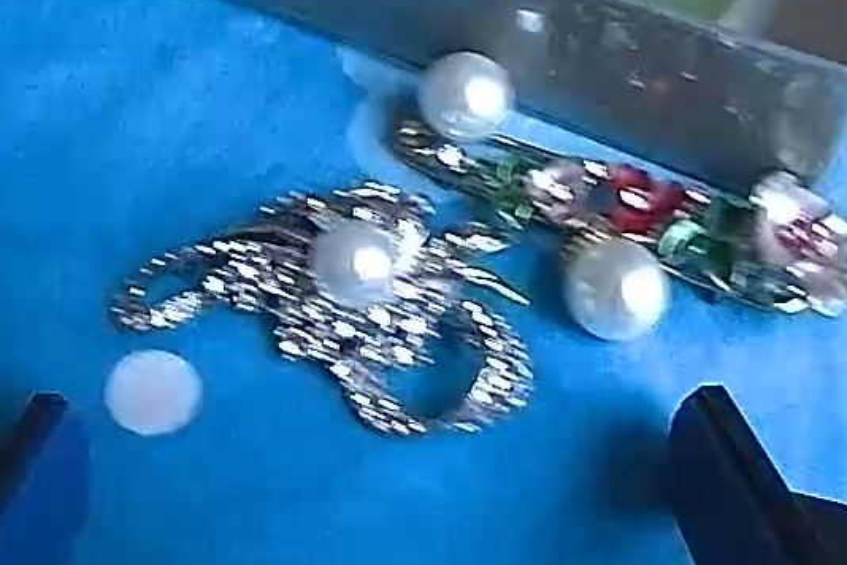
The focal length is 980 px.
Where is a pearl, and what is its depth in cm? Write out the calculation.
Position in the image: (609, 281)
Edges: (563, 289), (668, 289)
Size in pixels = 668 - 563 = 105 px
Actual size ≈ 1.4 cm
Distance = focal length * actual size / size in pixels = 980 * 1.4 / 105 = 13.1 cm
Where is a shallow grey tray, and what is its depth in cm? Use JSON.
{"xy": [706, 102], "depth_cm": 13.8}
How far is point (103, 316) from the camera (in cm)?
13.7
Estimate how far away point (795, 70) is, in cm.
12.5
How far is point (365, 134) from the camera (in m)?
0.158
